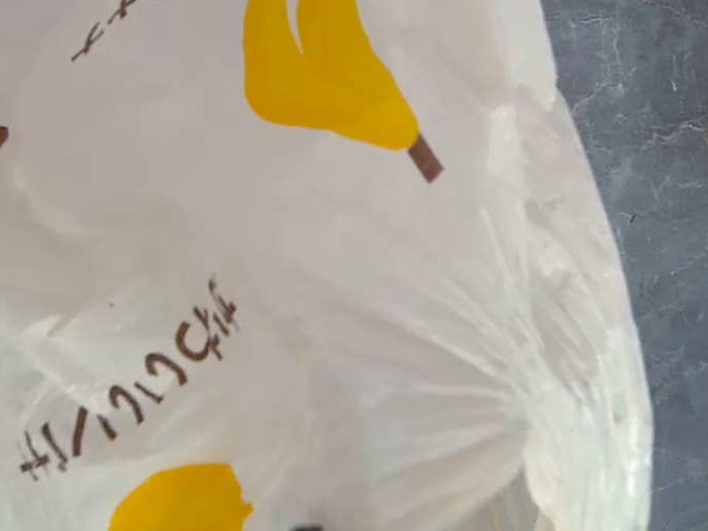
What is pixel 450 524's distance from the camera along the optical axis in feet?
0.35

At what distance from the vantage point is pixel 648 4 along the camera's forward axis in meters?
0.39

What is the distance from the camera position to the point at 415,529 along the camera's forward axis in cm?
10.1

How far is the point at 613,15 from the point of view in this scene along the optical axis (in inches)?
15.02
